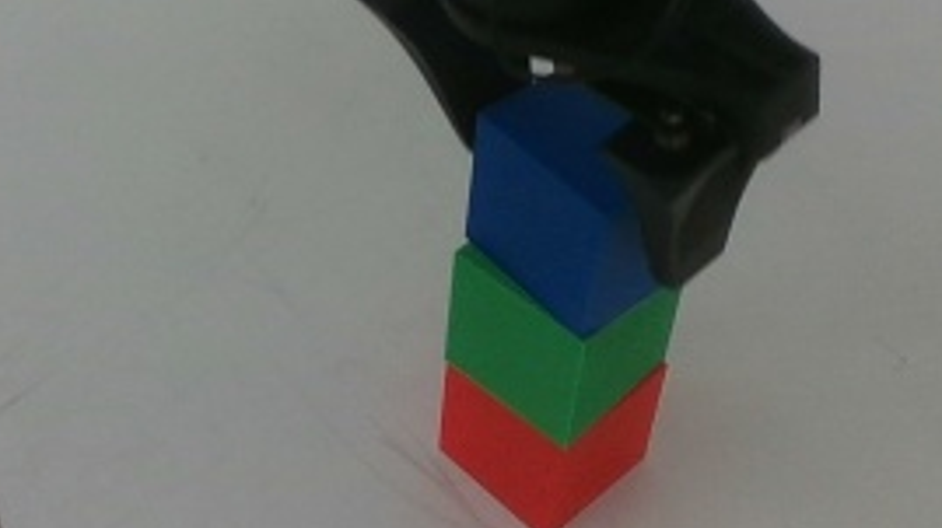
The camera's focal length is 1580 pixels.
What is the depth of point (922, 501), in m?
0.538
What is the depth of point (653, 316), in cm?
46.5
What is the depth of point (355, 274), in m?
0.588
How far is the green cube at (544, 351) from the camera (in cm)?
48.2
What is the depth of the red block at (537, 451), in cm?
52.1
